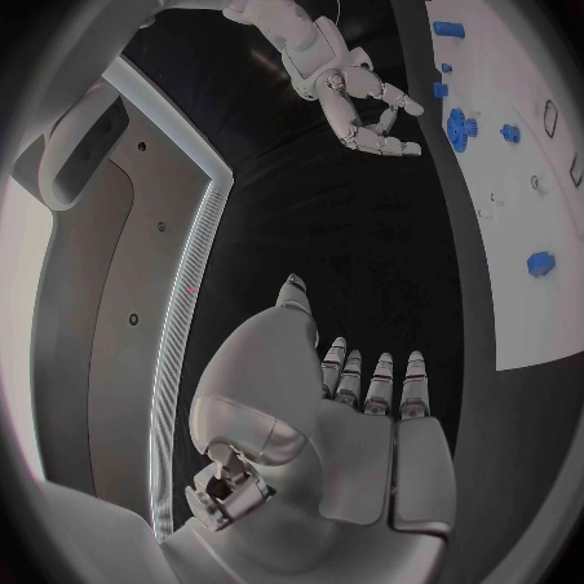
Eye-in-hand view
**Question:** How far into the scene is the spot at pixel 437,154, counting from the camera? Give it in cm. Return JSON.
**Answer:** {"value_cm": 26.8}

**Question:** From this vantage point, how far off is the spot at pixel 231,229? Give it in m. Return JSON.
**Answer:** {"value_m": 1.240}

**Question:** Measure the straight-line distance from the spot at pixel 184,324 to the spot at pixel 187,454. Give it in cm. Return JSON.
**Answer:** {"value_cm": 76.9}

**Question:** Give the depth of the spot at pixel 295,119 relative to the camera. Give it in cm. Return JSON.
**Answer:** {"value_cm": 101.6}

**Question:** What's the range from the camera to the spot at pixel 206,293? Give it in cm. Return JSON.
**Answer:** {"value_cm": 120.7}

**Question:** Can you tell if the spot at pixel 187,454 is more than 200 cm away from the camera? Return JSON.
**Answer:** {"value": false}

